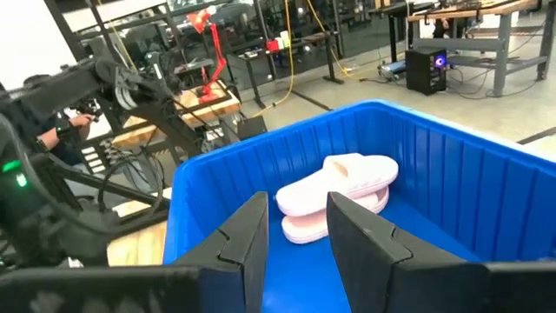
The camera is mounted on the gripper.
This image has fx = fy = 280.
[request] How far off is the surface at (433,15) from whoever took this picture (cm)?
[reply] 328.5 centimeters
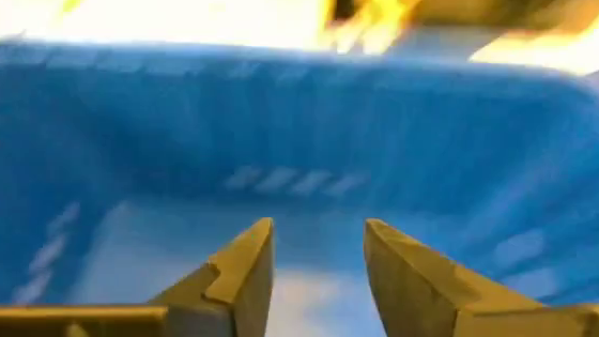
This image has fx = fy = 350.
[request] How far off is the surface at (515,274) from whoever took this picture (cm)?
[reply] 28.1 centimeters
